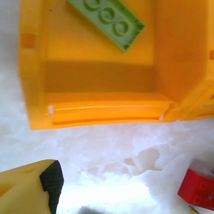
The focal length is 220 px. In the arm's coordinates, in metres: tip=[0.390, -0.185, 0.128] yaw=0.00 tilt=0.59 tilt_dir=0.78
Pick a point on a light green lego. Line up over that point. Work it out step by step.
Light green lego: pixel (107, 11)
Going straight down, the gripper lands at: (85, 124)
Gap right in the picture ≈ 0.017 m
Gap up in the picture ≈ 0.101 m
Picture right, in the arm's axes = (cos(yaw), sin(yaw)) = (cos(0.00), sin(0.00)) = (1.000, 0.000)
Picture up, in the arm's axes = (-sin(yaw), cos(yaw)) = (0.000, 1.000)
Move = gap right * picture right + gap up * picture up = 0.017 * (1.000, 0.000) + 0.101 * (0.000, 1.000) = (0.017, 0.101) m
New position = tip + move = (0.390, -0.185) + (0.017, 0.101) = (0.407, -0.084) m
Length of the move = sqrt(0.017^2 + 0.101^2) = 0.102 m
Already lined up (within 0.02 m)? 0.102 >= 0.02, so no
